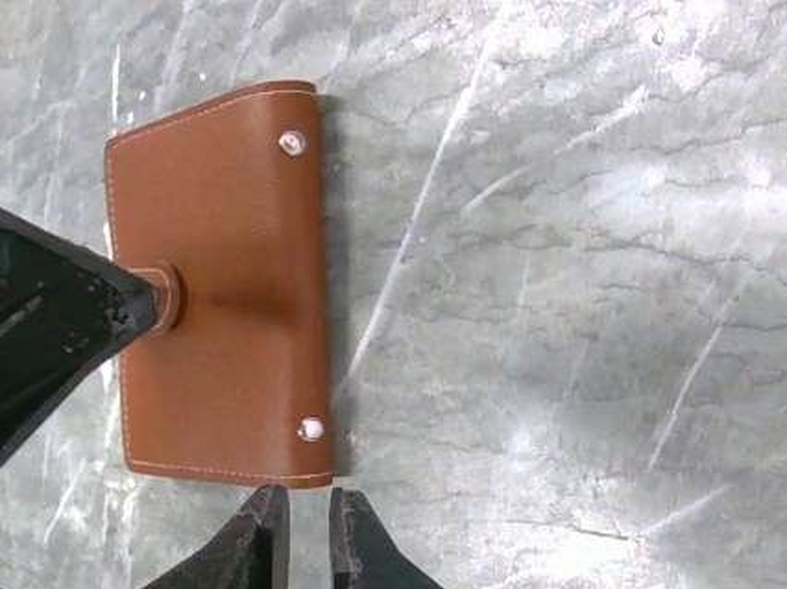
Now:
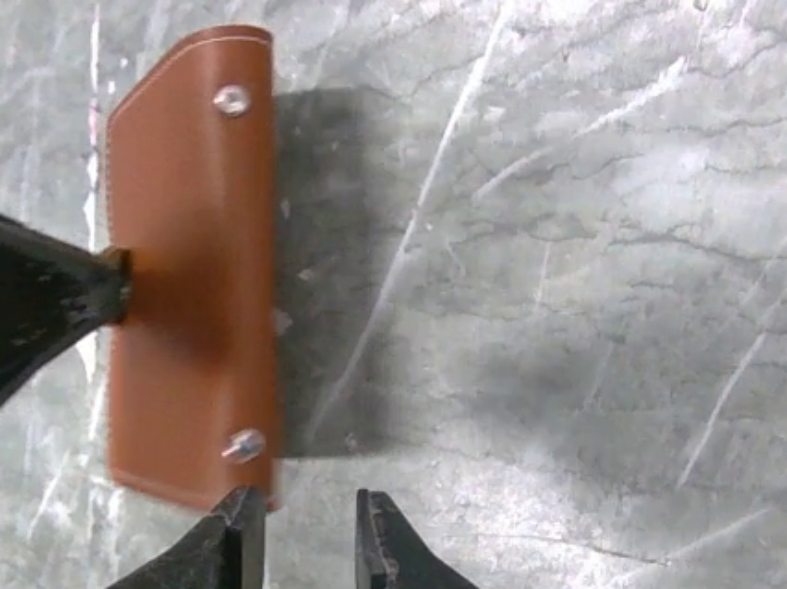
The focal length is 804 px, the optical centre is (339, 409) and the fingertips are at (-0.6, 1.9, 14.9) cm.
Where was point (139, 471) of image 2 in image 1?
[179, 462]
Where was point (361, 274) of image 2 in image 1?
[360, 283]
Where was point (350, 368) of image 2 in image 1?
[351, 370]
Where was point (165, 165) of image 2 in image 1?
[209, 196]
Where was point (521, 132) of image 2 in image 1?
[504, 152]
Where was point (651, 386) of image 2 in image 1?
[622, 378]
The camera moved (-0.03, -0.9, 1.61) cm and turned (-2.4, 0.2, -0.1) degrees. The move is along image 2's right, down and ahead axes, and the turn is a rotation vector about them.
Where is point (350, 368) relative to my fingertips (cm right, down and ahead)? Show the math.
Match in image 1: (351, 370)
Lens distortion: small
Without the rotation = (351, 370) rotated by (2.4, -0.2, 0.1) degrees = (348, 336)
Disparity in y = 336 − 368 = -32 px
Pixels from centre = 336 − 409 = -73 px
Depth = (focal length × move down − pixels from centre × move ahead) / disparity = (804 × (-0.9) − (-73) × 1.61) / (-32) = (-723.6 − (-117.53)) / (-32) = -606.07 / (-32) = 18.9 cm
Right of the camera = (x − centre x) × depth / focal length = (350 − 339) × 18.9 / 804 = 0.3 cm
Down from the camera = (y − centre y) × depth / focal length = (368 − 409) × 18.9 / 804 = -1.0 cm
From the fingertips = (right, down, depth) − fingertips = (0.3, -1.0, 18.9) − (-0.6, 1.9, 14.9) = (0.9, -2.9, 4.0) cm
Would the fingertips close on that exact spot? no
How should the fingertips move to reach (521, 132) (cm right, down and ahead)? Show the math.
Match in image 1: (504, 152)
Lens distortion: small
Without the rotation = (504, 152) rotated by (2.4, -0.2, 0.1) degrees = (504, 115)
Disparity in x = 504 − 521 = -17 px
Pixels from centre = 504 − 339 = 165 px
Depth = (focal length × move right − pixels from centre × move ahead) / disparity = (804 × (-0.03) − 165 × 1.61) / (-17) = (-24.12 − 265.65) / (-17) = -289.77 / (-17) = 17.0 cm
Right of the camera = (x − centre x) × depth / focal length = (521 − 339) × 17.0 / 804 = 3.8 cm
Down from the camera = (y − centre y) × depth / focal length = (132 − 409) × 17.0 / 804 = -5.9 cm
From the fingertips = (right, down, depth) − fingertips = (3.8, -5.9, 17.0) − (-0.6, 1.9, 14.9) = (4.4, -7.8, 2.1) cm
Would the fingertips close on that exact spot? no
